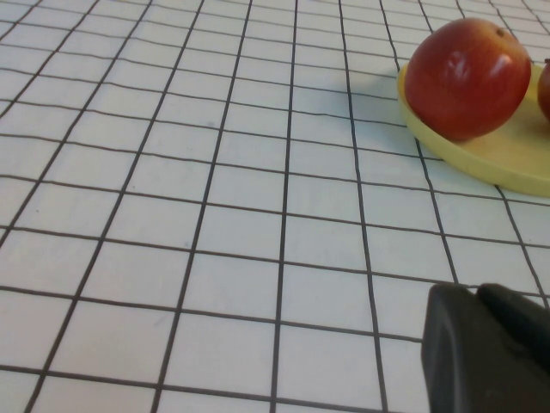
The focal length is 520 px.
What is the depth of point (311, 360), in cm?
24.0
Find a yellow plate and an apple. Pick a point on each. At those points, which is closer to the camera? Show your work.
Yellow plate: at (509, 157), depth ≈ 38.9 cm
Apple: at (468, 73), depth ≈ 34.8 cm
Compare the depths: 34.8 < 38.9
Closer: apple
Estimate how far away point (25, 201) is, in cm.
29.4
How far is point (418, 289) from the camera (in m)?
0.281
